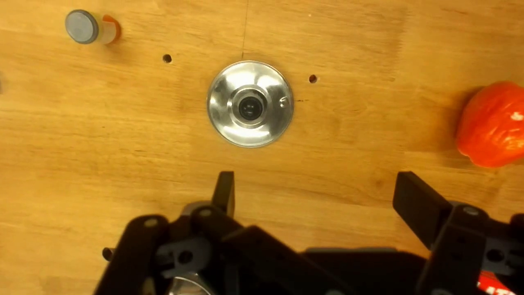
Q1. Need depth of the silver lid from the camera.
A) 0.595 metres B) 0.160 metres C) 0.308 metres
A1. C

Q2. Need depth of the round red-orange fruit from the camera.
A) 0.282 metres B) 0.152 metres C) 0.081 metres D) 0.526 metres
A2. A

Q3. Need depth of the small grey-capped bottle from the camera.
A) 2.392 metres B) 0.273 metres C) 1.160 metres D) 0.563 metres
A3. B

Q4. For my lab report, what is the width of the silver lid?
A) 0.174 metres B) 0.093 metres
A4. B

